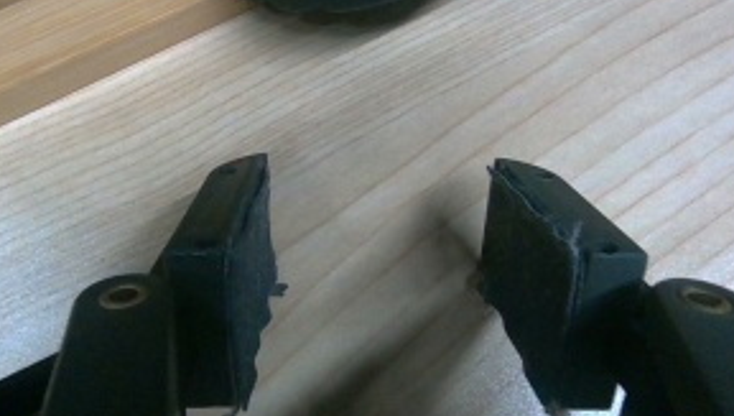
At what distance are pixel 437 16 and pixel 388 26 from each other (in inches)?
0.49

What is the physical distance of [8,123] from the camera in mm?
115

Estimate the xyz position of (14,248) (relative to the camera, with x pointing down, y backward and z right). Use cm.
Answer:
(0.8, -10.5, -7.0)

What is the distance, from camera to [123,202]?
0.111 m

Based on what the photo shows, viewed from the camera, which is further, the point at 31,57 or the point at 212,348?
the point at 31,57

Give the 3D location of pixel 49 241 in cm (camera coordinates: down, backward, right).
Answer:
(0.7, -10.6, -6.3)

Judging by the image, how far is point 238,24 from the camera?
129mm

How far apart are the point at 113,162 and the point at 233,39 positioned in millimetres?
40

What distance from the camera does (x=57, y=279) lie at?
10.4 centimetres

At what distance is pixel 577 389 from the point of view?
7.6 centimetres

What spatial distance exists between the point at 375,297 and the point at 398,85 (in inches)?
1.93

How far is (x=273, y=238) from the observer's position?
0.111 metres

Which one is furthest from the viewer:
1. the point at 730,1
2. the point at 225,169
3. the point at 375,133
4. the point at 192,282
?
the point at 730,1

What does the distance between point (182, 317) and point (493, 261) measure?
2.05 inches

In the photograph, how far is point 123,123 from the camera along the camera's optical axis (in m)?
0.117

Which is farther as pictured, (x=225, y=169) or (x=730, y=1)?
(x=730, y=1)

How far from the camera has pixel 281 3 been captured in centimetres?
11.0

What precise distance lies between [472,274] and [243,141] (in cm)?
5.5

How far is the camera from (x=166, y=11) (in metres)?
0.117

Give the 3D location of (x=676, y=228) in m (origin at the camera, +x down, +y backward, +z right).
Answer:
(0.004, -0.120, 0.064)

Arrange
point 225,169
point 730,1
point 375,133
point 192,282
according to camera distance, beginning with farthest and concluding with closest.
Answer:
point 730,1 > point 375,133 > point 225,169 > point 192,282

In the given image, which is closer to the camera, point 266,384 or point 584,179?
point 266,384
